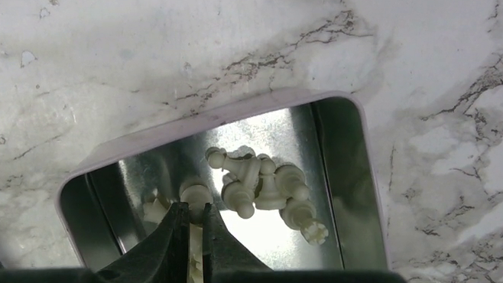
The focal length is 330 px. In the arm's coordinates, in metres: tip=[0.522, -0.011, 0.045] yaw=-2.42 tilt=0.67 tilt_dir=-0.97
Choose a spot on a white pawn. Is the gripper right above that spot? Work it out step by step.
White pawn: at (289, 175)
Spot straight below the gripper: (195, 197)
Error right in the image ≈ 0.047 m
Error up in the image ≈ 0.011 m
Image right, in the arm's axes = (cos(yaw), sin(yaw)) = (cos(-2.42), sin(-2.42)) = (-0.751, -0.661)
Image up, in the arm's axes = (-sin(yaw), cos(yaw)) = (0.661, -0.751)
Move = error right × image right + error up × image up = 0.047 × (-0.751, -0.661) + 0.011 × (0.661, -0.751) = (-0.028, -0.039) m
Target = tip + move = (0.522, -0.011) + (-0.028, -0.039) = (0.494, -0.050) m
Length of the move = √((-0.028)² + (-0.039)²) = 0.048 m
Lined up (within 0.02 m)? 0.048 ≥ 0.02, so no
